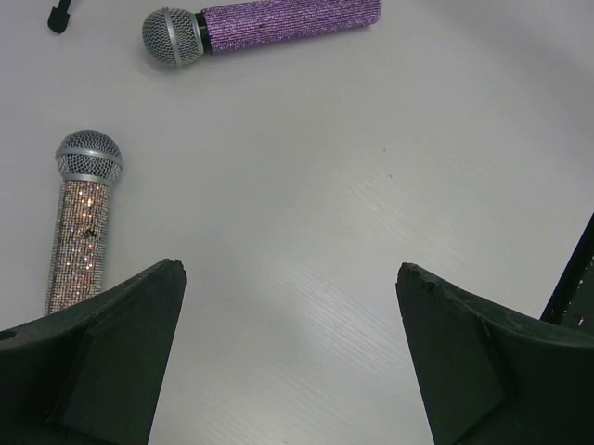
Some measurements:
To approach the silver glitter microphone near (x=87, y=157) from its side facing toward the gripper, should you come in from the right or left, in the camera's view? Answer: right
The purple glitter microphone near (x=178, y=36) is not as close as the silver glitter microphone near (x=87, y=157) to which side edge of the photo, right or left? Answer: left
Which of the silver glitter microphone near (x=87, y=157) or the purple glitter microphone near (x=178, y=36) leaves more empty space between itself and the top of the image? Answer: the silver glitter microphone
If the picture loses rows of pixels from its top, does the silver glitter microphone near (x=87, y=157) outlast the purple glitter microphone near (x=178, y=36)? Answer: yes
